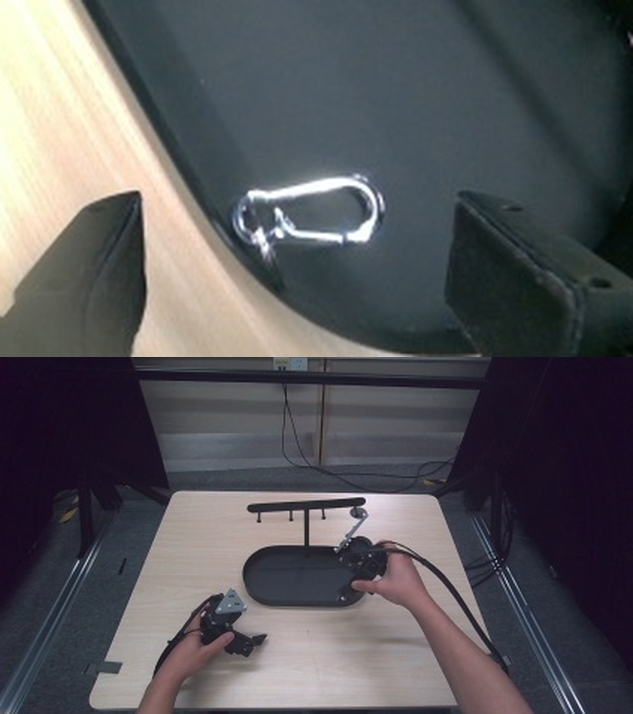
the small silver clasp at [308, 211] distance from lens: 180 mm
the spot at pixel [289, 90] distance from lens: 183 mm
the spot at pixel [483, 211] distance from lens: 95 mm
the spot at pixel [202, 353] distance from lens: 173 mm
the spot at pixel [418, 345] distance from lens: 165 mm
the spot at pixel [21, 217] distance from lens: 170 mm
